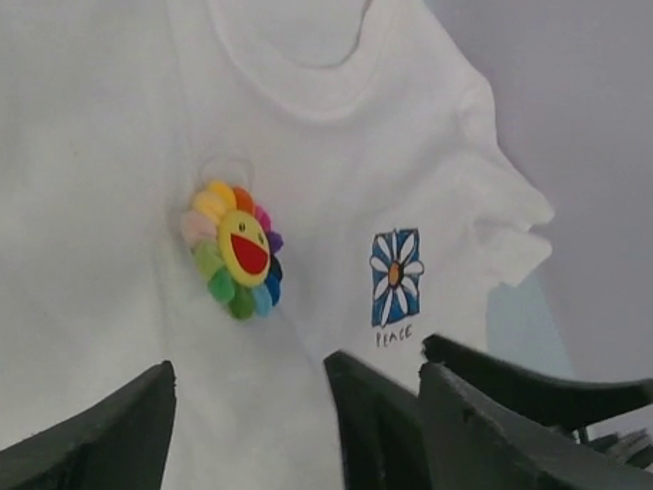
Which wording, closer to or farther from, turns 'the multicoloured pom-pom flower brooch is ___ the lens than the flower emblem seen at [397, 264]' into an incorrect statement?

Farther from

Would moving the gripper left in the camera's view bring it closer to the flower emblem?

No

Suppose the lens is sharp at the distance of the flower emblem. Is the multicoloured pom-pom flower brooch blurry from being behind the focus or in front of the focus?

In front of the focus

Would sliding the flower emblem a little rightward in the image bring it nearer to the multicoloured pom-pom flower brooch?

No

Suppose a robot drags the cloth seen at [122, 76] a little to the left. Relative to the image, is that toward the centre or away from the centre?

Away from the centre

